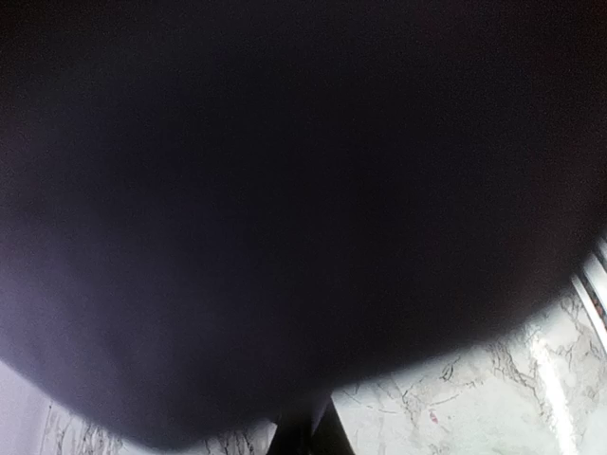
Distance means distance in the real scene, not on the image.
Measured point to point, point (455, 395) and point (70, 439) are 0.500m apart.
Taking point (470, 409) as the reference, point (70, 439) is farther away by 0.118m.
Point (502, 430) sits 0.168m from the camera.
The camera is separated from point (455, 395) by 0.201m.
